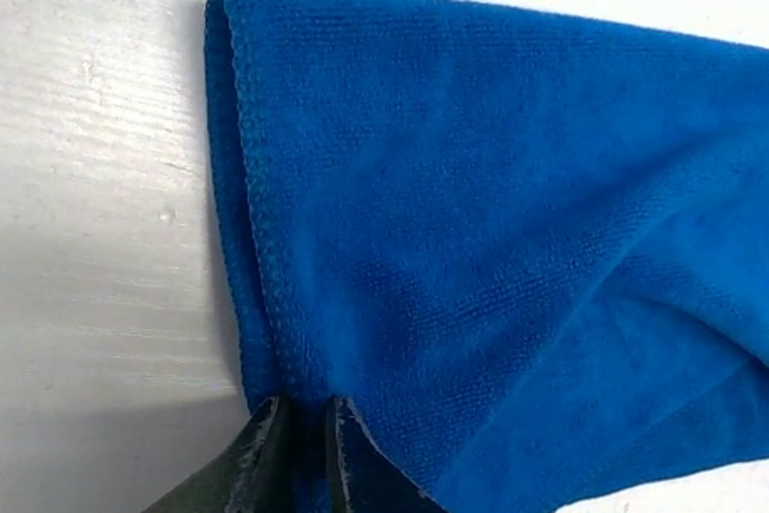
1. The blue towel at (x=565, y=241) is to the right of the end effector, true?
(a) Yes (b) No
a
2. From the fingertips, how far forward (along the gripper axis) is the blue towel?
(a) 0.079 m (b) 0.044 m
b
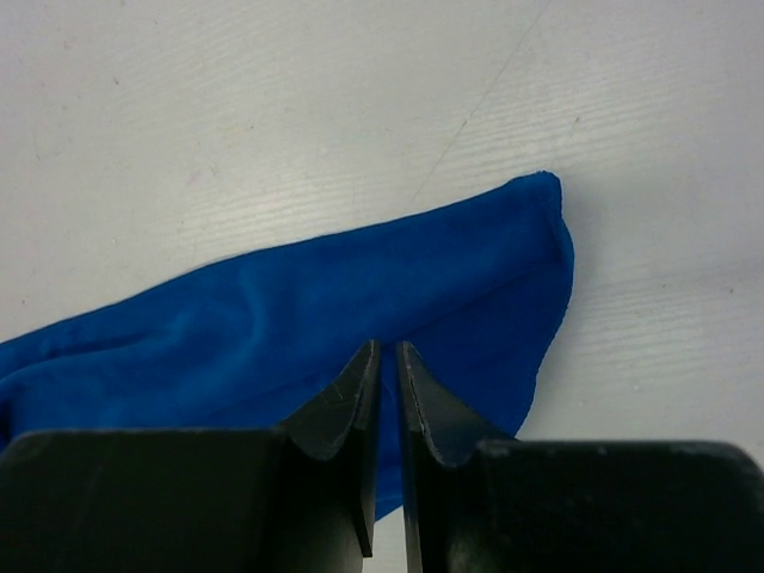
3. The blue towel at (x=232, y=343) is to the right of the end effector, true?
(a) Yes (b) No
b
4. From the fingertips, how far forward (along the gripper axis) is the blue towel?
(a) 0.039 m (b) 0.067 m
b
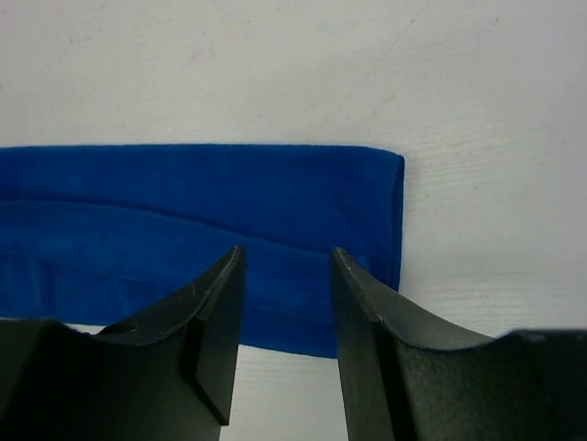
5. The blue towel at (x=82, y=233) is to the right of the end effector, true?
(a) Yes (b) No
b
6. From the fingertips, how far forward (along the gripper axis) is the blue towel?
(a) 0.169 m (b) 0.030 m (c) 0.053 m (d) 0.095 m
d
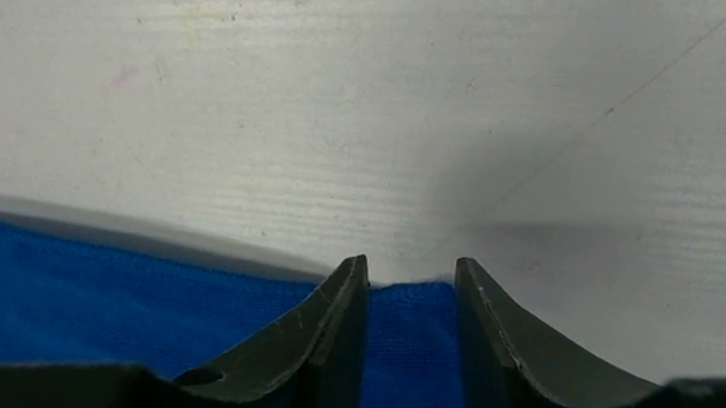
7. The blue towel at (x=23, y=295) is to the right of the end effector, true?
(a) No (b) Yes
a
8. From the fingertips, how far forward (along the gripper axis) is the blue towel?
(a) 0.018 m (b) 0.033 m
b
